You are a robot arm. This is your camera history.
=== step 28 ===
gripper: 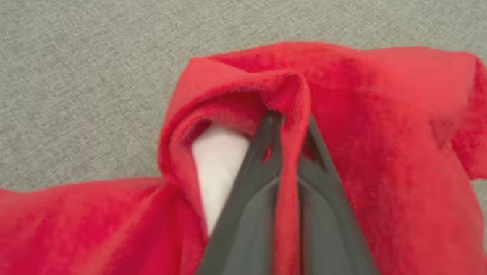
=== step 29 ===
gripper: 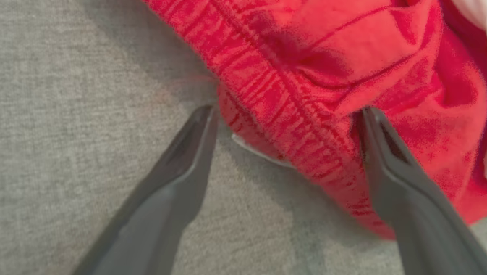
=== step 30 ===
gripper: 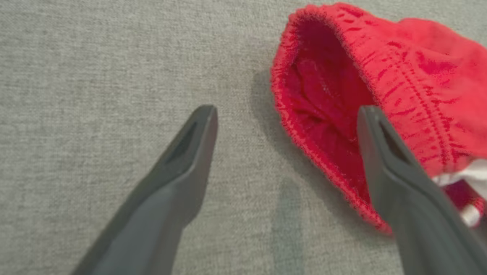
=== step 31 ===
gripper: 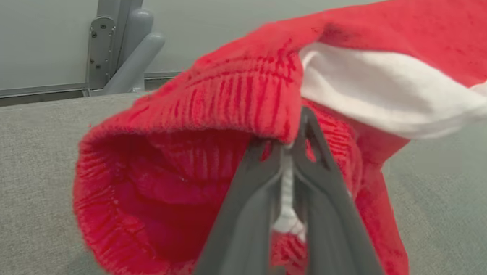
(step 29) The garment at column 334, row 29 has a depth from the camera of 9 centimetres.
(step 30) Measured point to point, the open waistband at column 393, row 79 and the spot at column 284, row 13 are 9 centimetres apart.
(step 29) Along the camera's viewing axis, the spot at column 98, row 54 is 11 centimetres out.
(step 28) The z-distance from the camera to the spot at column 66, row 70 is 16 centimetres.
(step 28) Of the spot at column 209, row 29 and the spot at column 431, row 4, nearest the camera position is the spot at column 209, row 29.
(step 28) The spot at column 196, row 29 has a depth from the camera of 17 centimetres.
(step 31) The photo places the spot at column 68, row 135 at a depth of 28 centimetres.
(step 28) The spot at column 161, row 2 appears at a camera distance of 18 centimetres.
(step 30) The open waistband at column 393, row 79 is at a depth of 11 centimetres.
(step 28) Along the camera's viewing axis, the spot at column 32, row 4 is 17 centimetres out.
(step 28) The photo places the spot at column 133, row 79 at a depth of 16 centimetres.
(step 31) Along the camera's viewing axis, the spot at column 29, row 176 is 25 centimetres out.
